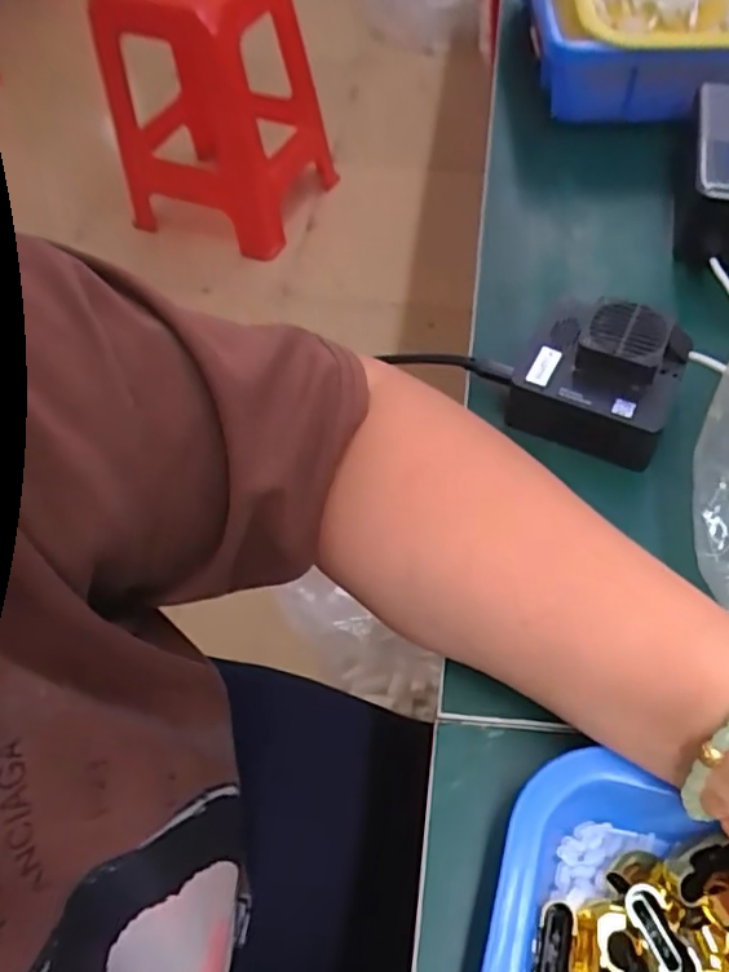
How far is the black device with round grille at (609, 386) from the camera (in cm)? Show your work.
Edges: (626, 300), (574, 450)
True span ≈ 8.1 cm
Span in the image = √((626 - 574)² + (450 - 300)²) = 159 px
Focal length ≈ 720 px
Depth = focal length × true span / span in the image = 720 × 8.1 / 159 = 36.7 cm
